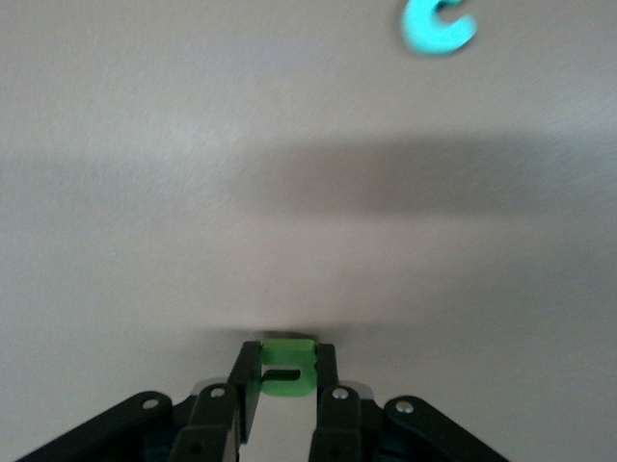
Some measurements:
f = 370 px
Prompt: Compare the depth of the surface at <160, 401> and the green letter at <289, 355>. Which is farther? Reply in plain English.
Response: For the surface at <160, 401> versus the green letter at <289, 355>, the deeper object is the green letter at <289, 355>.

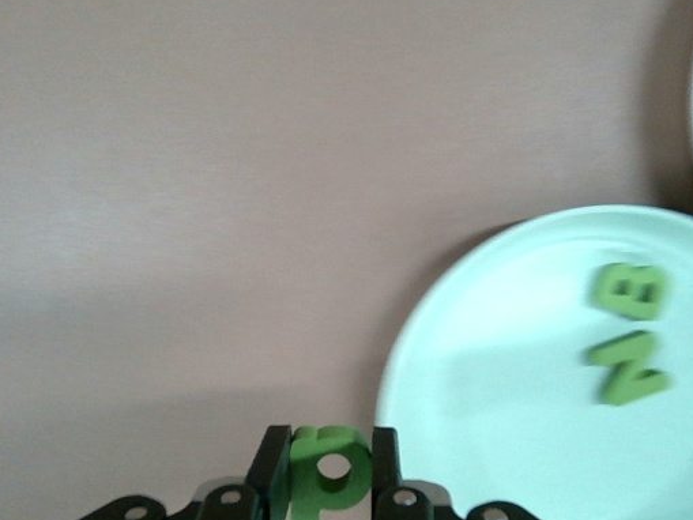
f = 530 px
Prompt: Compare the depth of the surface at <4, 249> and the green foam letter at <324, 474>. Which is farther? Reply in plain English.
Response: For the surface at <4, 249> versus the green foam letter at <324, 474>, the deeper object is the surface at <4, 249>.

